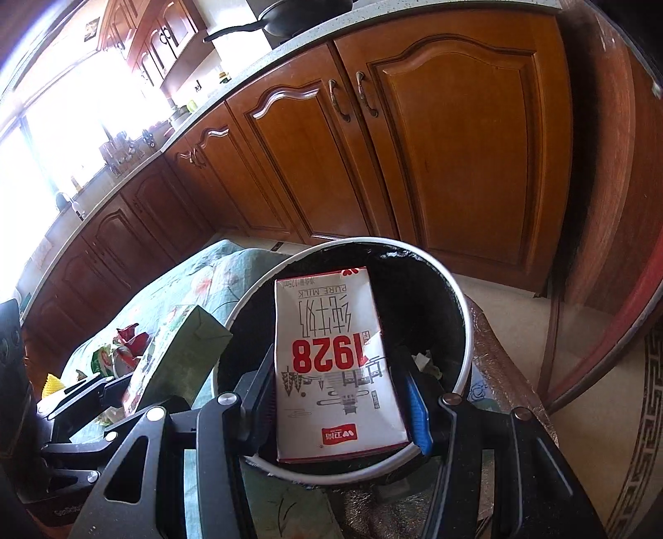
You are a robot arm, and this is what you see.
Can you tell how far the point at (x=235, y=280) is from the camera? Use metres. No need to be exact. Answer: About 0.32 metres.
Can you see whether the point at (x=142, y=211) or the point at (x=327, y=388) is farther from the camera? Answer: The point at (x=142, y=211).
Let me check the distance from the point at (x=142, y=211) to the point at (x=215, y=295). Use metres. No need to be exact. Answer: About 1.43 metres.
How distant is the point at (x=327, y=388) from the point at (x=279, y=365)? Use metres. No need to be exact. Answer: About 0.02 metres.
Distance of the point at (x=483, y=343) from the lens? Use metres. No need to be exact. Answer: About 0.42 metres.
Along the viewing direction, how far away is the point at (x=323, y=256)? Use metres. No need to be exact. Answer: About 0.25 metres.
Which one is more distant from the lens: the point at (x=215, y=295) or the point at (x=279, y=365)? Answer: The point at (x=215, y=295).
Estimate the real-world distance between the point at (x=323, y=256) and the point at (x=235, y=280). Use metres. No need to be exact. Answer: About 0.14 metres.
